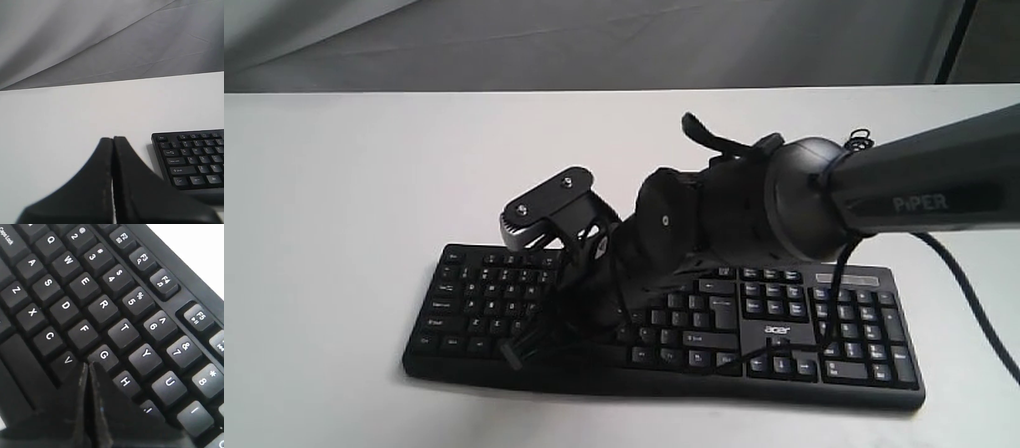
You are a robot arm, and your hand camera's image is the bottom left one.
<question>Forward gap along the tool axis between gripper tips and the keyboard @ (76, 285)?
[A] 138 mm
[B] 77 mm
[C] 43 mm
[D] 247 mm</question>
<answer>C</answer>
